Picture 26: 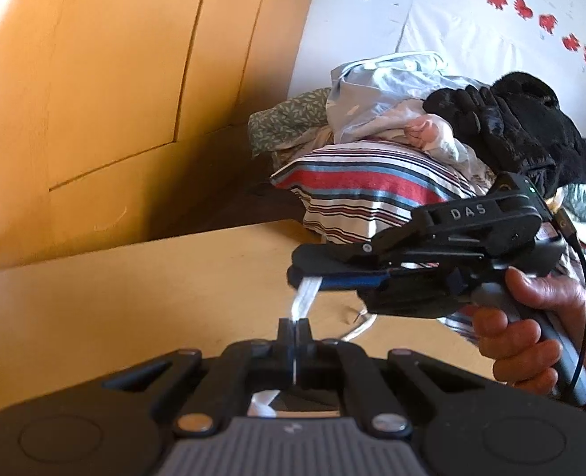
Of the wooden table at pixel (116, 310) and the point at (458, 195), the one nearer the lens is the wooden table at pixel (116, 310).
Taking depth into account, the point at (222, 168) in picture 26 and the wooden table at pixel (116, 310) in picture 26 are thirty-seven inches apart.
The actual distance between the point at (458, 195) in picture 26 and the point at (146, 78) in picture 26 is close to twenty-six inches.
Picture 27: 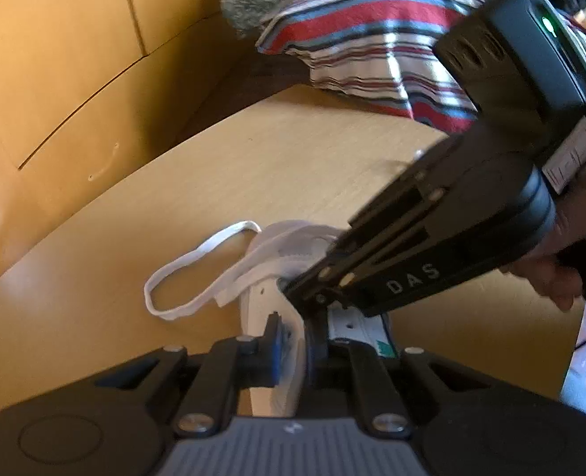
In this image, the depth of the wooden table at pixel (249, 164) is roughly sixteen inches.
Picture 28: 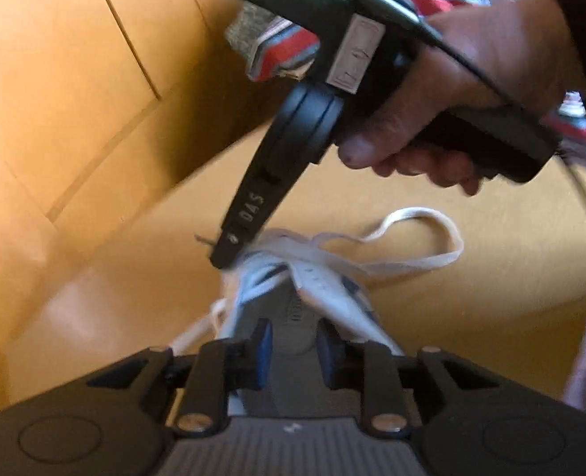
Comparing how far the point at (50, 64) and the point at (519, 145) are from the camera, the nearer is the point at (519, 145).
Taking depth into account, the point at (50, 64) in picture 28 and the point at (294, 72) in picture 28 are seventeen inches apart.
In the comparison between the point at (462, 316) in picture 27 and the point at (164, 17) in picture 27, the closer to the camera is the point at (462, 316) in picture 27.
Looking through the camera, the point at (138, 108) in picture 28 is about twenty-six inches away.
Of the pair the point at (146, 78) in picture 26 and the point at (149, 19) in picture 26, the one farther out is the point at (146, 78) in picture 26.
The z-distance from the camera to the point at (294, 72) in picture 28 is eighteen inches.
